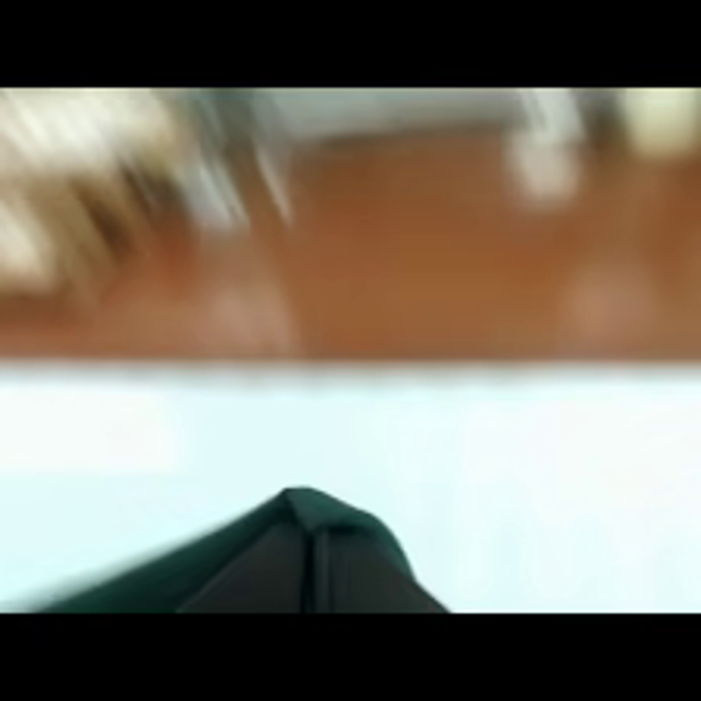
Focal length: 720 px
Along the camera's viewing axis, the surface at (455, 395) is 0.86 m out.
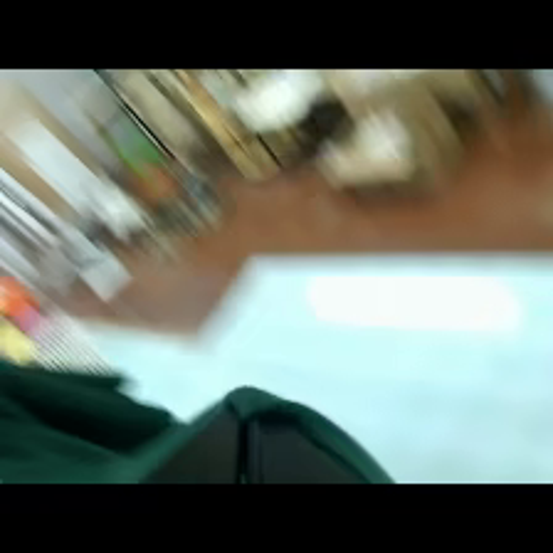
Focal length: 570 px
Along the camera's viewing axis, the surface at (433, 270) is 0.81 m out.
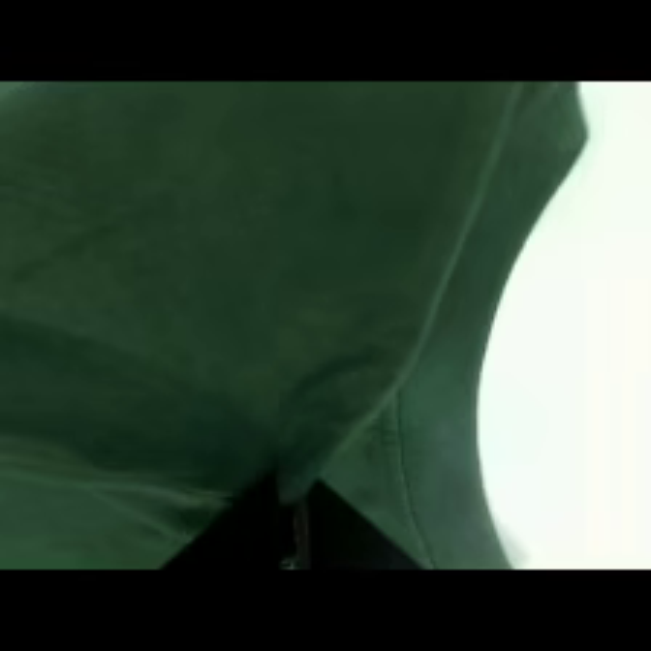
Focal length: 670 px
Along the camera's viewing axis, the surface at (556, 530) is 0.23 m out.
